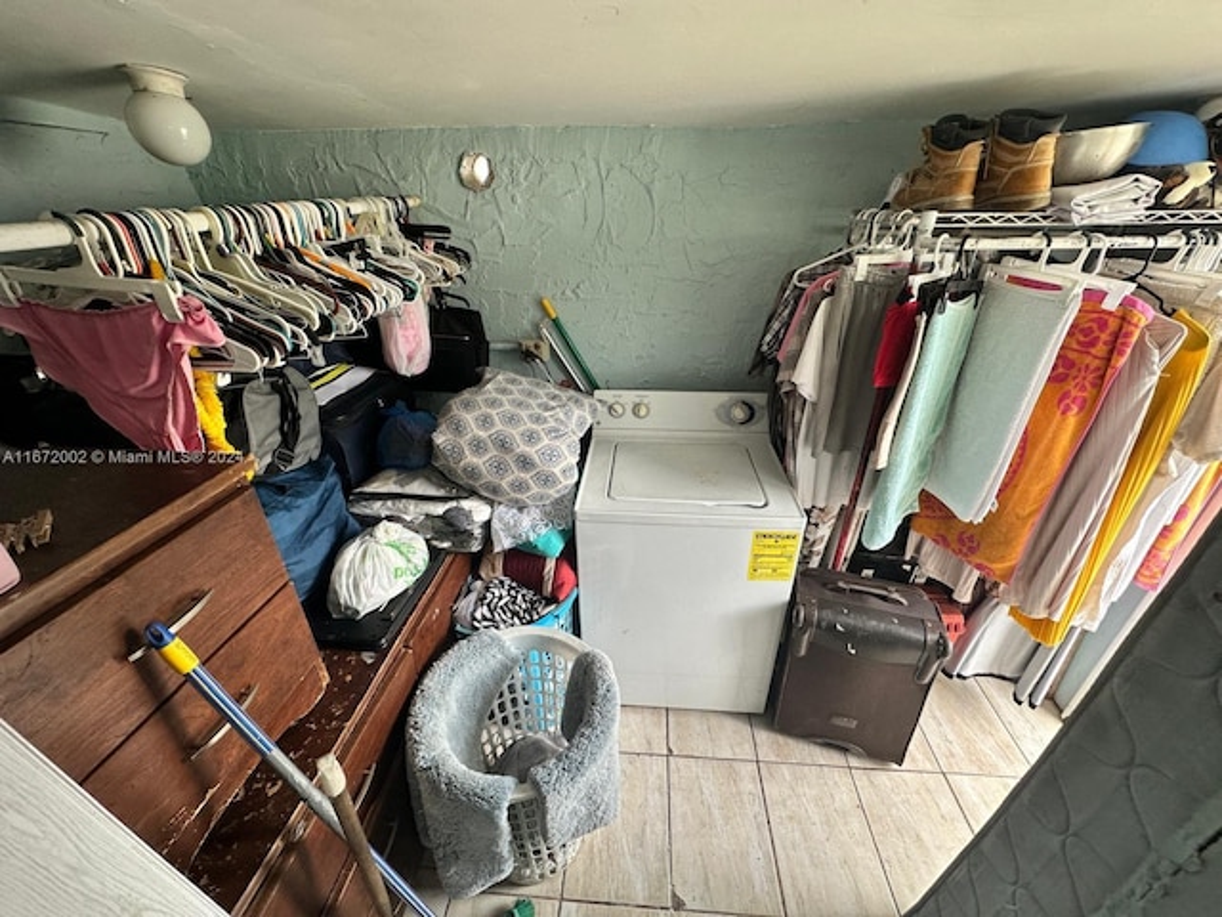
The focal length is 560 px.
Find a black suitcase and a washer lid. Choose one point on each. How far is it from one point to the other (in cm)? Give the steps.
Black suitcase: pixel (858, 663), depth ≈ 153.3 cm
Washer lid: pixel (686, 474), depth ≈ 166.9 cm
Difference in the image plane ≈ 68.6 cm
Depth difference = 166.9 − 153.3 = 13.6 cm
Straight-line distance = √(difference in the image plane² + depth difference²) = √(68.6² + 13.6²) = 69.9 cm
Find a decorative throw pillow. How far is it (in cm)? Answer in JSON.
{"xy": [514, 438], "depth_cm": 150.9}
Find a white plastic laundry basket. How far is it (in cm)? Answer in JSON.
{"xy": [531, 719], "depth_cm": 152.0}
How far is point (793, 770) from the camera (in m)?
1.64
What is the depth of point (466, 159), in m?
1.66
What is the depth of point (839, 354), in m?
1.44
